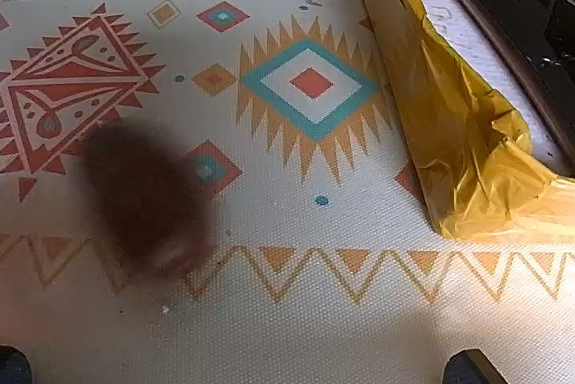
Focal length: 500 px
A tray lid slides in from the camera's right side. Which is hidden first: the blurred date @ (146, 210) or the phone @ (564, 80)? the phone
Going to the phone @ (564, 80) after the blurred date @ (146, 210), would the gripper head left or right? right
